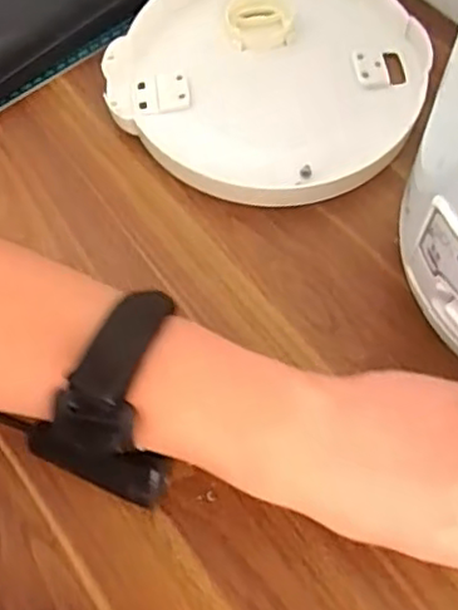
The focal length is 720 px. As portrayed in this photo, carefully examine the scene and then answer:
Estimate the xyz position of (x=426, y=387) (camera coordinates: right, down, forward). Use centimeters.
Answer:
(8.7, 3.5, 32.7)

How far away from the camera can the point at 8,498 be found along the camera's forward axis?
38.9 cm

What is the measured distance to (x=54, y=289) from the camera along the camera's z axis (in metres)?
0.312

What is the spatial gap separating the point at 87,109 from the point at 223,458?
0.286 meters

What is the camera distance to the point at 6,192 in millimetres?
477

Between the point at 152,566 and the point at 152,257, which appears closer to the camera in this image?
the point at 152,566

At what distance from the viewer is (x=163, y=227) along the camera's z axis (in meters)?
0.452

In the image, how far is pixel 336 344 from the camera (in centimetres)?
42.2

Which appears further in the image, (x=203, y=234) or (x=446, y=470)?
(x=203, y=234)

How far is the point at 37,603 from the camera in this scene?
36.4cm

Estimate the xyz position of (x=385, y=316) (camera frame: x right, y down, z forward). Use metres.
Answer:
(0.091, 0.005, 0.425)

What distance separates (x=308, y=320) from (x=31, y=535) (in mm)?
188

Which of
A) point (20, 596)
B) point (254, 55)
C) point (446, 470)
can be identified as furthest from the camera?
point (254, 55)

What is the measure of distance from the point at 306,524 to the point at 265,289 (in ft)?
0.433

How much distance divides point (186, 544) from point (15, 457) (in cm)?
10.3

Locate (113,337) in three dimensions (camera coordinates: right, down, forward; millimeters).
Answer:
(-48, 12, 303)

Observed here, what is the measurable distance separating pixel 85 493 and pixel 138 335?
0.125 meters

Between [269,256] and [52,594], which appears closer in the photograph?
[52,594]

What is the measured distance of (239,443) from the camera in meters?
0.310

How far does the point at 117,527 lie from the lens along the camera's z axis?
1.253 feet

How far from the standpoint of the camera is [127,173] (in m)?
0.473

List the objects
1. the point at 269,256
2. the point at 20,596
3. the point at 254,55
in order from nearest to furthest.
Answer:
the point at 20,596 → the point at 269,256 → the point at 254,55

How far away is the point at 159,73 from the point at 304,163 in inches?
4.92
